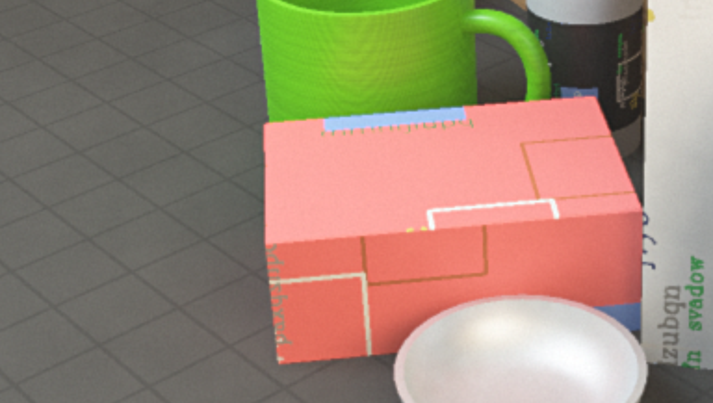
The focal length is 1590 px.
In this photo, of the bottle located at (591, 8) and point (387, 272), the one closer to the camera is point (387, 272).
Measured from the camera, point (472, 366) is 56 centimeters away.
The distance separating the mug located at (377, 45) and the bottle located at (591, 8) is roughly 9 centimeters.
